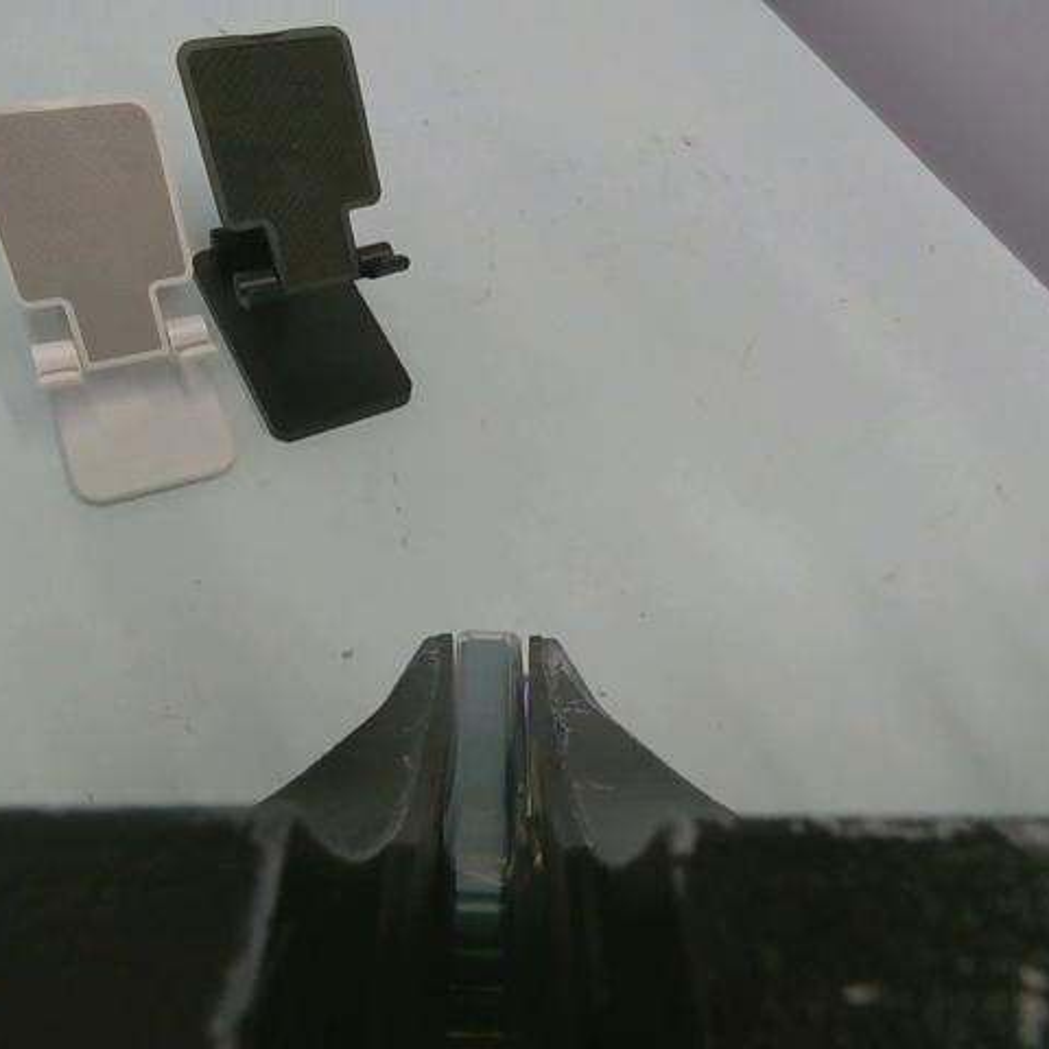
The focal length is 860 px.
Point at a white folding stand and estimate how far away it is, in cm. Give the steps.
Pixel: (73, 180)
Opposite edges: (54, 106), (158, 488)
Size in the image = √((158 − 54)² + (488 − 106)²) = 396 px
Physical size ≈ 14.4 cm
Depth = focal length × physical size ÷ size in the image = 860 × 14.4 ÷ 396 = 31.3 cm
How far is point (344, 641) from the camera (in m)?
0.346
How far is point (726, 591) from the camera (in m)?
0.396
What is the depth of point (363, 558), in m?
0.365
